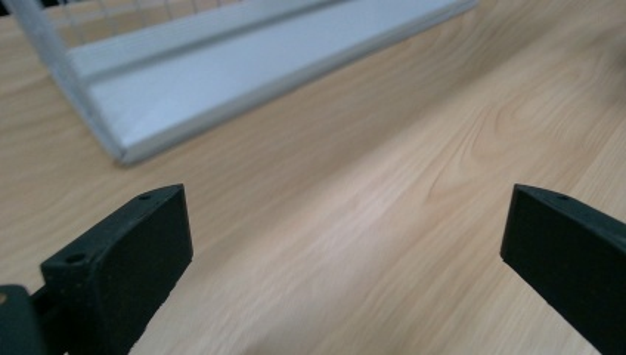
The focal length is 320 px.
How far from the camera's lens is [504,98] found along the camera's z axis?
9.05 inches

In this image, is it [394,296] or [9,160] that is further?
[9,160]

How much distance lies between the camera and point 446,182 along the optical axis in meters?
0.172

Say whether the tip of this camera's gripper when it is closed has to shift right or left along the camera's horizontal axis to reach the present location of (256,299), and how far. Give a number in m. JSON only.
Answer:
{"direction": "left", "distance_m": 0.032}

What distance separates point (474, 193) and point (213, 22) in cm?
26.1

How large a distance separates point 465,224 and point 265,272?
9.7 cm

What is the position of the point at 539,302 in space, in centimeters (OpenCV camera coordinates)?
(9.0, 4.9, 12.6)

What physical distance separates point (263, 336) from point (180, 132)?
0.127m

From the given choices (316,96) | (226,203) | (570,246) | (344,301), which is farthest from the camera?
(316,96)

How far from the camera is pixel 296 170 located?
0.589ft

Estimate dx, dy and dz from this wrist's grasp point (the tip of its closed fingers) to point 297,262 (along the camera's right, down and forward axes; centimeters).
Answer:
(-1.6, 2.9, 2.6)

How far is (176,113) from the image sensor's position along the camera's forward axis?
194 mm

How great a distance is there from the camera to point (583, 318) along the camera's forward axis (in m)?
0.069

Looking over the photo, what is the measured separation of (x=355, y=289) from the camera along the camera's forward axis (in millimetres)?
131

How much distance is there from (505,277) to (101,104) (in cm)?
24.1

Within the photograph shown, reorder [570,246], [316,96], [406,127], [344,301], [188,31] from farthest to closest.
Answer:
[188,31] > [316,96] > [406,127] > [344,301] > [570,246]

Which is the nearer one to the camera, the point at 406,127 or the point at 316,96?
the point at 406,127

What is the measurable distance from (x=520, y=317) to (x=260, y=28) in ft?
0.897

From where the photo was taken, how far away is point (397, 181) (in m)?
0.173

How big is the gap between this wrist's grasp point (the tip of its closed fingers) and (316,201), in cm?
5.1

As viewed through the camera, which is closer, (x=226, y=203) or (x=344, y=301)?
(x=344, y=301)

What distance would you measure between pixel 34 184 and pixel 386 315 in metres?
0.195

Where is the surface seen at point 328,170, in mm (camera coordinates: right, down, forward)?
(8, -4, 179)

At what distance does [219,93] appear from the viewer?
20.9 centimetres

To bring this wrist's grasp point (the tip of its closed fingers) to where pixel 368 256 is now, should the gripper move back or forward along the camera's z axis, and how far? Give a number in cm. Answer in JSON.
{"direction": "forward", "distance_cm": 2.7}

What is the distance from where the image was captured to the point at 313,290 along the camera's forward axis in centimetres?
13.0

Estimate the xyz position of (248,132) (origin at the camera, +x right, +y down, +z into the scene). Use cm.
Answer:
(-4.1, -2.9, 20.4)
